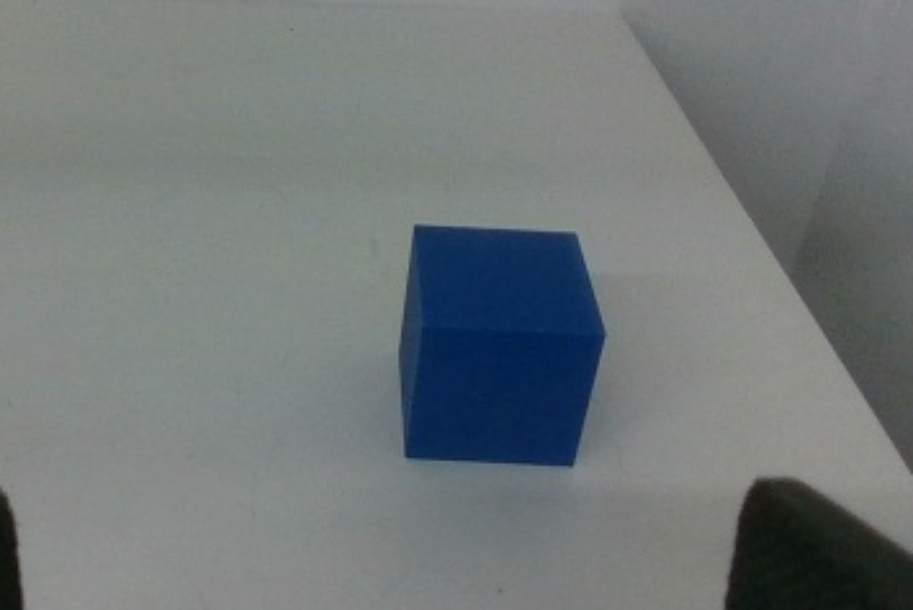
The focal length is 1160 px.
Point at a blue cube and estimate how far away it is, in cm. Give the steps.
Pixel: (505, 330)
Edges: (496, 462), (506, 233)
Size in pixels = sqrt((506 - 496)^2 + (462 - 233)^2) = 229 px
Actual size ≈ 6.6 cm
Depth = focal length * actual size / size in pixels = 1160 * 6.6 / 229 = 33.4 cm
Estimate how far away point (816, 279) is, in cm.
69.5
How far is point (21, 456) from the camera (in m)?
0.327
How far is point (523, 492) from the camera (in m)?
0.325
